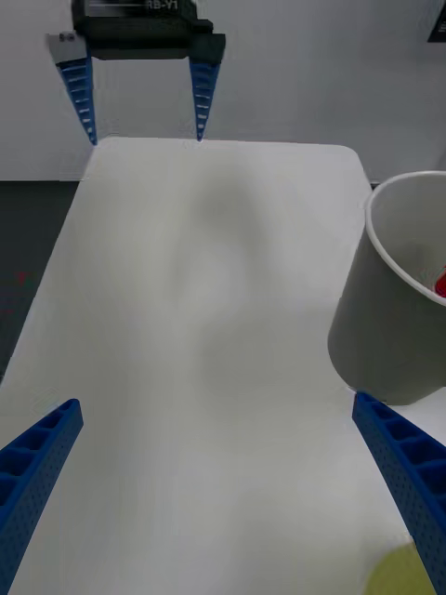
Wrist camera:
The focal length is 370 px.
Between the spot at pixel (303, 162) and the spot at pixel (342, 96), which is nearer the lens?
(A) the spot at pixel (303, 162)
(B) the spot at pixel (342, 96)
A
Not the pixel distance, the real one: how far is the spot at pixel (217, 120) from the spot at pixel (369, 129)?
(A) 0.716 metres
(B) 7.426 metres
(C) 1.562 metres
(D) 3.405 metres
A
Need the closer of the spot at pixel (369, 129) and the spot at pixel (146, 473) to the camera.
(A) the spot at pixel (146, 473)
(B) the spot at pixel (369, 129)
A
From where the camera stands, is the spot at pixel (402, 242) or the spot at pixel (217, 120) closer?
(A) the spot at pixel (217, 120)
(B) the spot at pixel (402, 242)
B
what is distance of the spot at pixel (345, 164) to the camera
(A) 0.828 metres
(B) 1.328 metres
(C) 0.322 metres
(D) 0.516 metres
A
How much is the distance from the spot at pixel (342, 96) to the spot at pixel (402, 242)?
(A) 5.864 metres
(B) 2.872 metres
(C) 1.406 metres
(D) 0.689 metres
C
